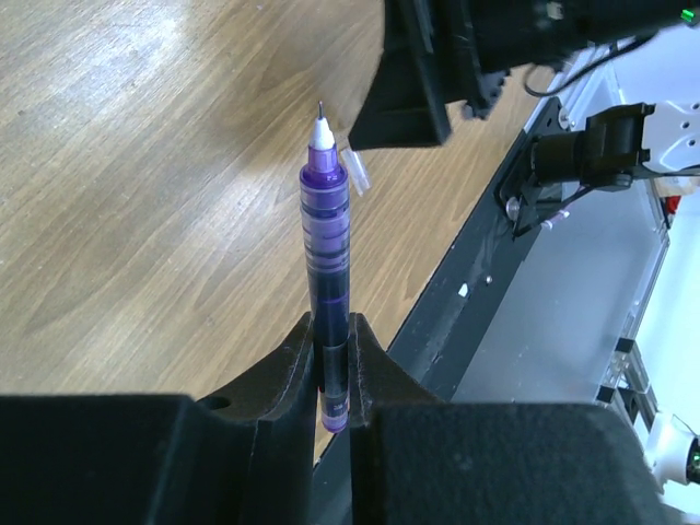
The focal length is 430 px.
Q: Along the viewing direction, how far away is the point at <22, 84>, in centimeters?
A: 23.1 cm
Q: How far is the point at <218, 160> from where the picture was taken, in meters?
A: 0.302 m
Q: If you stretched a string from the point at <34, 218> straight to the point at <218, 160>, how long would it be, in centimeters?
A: 11.6 cm
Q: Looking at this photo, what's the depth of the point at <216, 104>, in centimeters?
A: 29.8 cm
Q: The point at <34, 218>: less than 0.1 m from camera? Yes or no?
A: no
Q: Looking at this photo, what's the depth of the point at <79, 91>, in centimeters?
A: 24.7 cm
